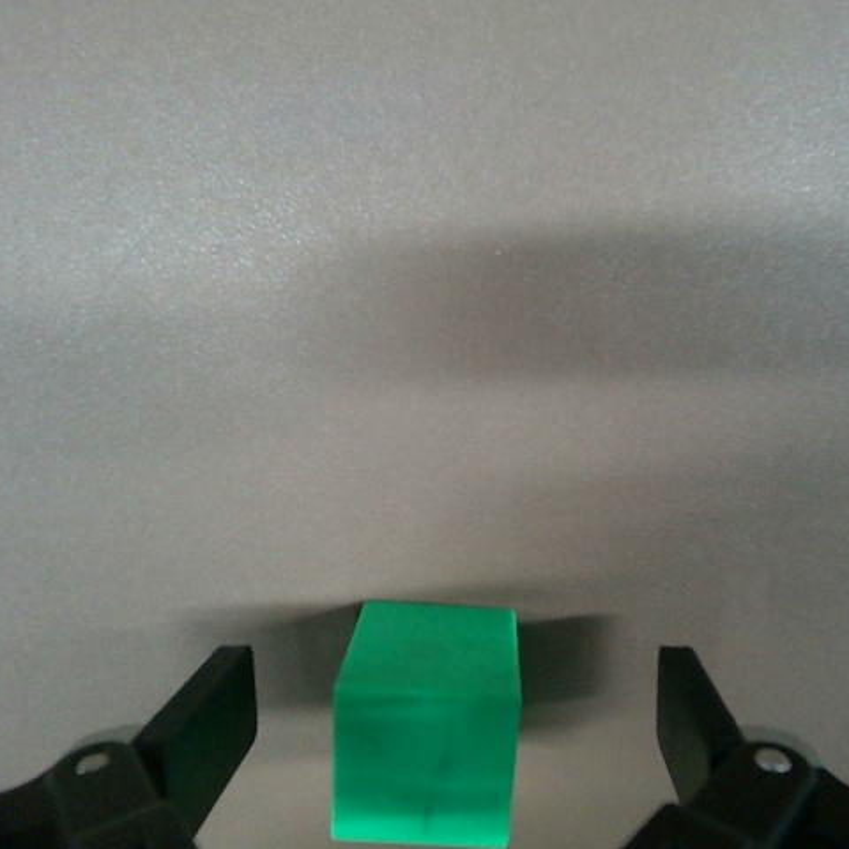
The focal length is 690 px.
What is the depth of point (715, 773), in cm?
10.3
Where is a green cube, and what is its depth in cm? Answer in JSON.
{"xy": [427, 694], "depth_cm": 12.5}
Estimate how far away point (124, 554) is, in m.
0.152
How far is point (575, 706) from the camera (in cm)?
16.3
